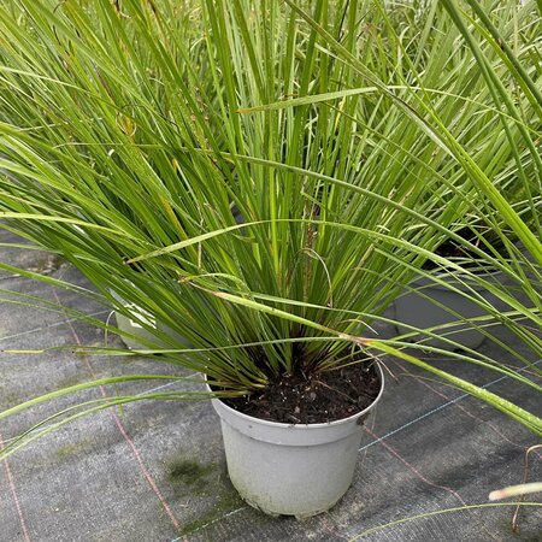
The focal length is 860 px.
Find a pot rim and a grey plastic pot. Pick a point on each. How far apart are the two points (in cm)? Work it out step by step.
Pot rim: at (302, 425), depth ≈ 93.7 cm
Grey plastic pot: at (292, 460), depth ≈ 98.4 cm
Offset in the image plane ≈ 5.0 cm
Depth offset = 98.4 - 93.7 = 4.7 cm
Distance = √(offset in the image plane² + depth offset²) = √(5.0² + 4.7²) = 6.9 cm
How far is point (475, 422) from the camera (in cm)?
120.1
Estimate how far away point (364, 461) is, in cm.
113.6
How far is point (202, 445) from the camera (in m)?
1.169
